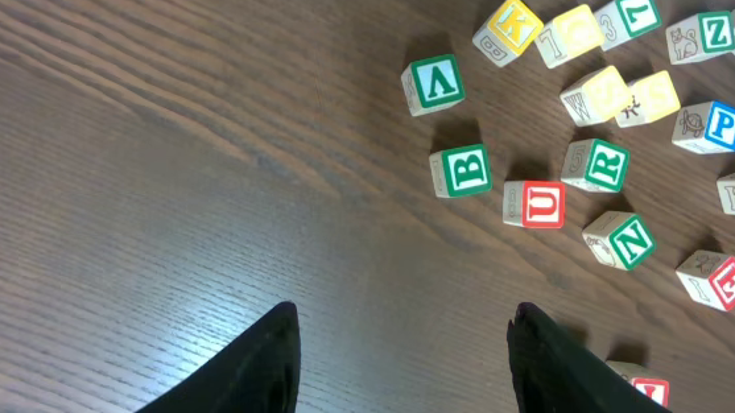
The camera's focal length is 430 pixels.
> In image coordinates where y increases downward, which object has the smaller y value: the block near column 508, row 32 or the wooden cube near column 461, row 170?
the block
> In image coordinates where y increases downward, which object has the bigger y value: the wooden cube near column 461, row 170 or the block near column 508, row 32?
the wooden cube
